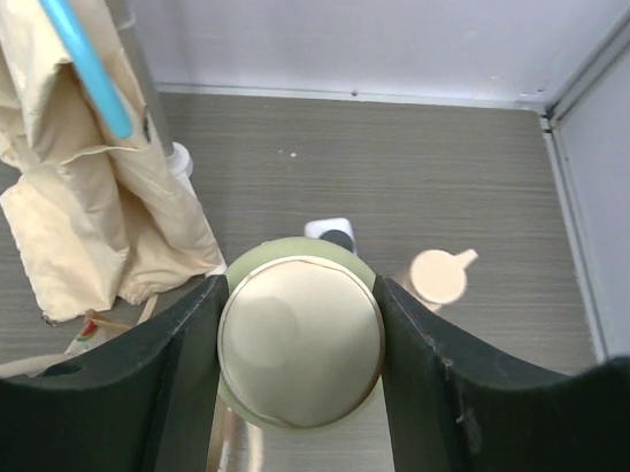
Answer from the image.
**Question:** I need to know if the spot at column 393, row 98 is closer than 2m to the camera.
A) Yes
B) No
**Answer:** A) Yes

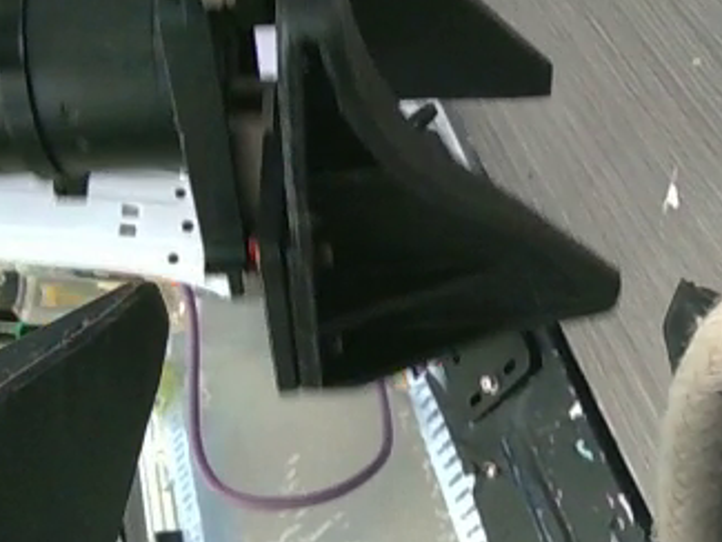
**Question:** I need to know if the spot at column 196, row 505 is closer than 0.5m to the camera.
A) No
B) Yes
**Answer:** A) No

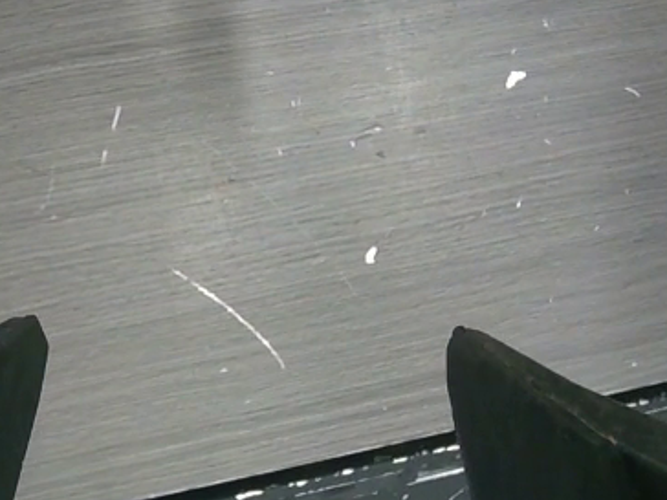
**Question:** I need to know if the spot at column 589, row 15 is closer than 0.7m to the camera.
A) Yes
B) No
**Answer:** A) Yes

